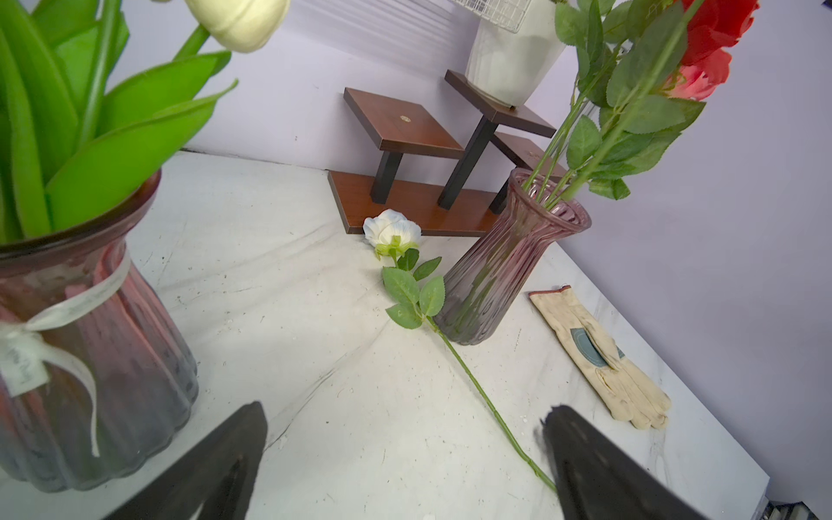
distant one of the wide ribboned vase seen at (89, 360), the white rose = the white rose
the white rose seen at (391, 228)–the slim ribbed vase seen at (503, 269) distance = 0.184 meters
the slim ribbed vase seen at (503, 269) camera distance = 0.340 meters
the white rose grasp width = 0.073 meters
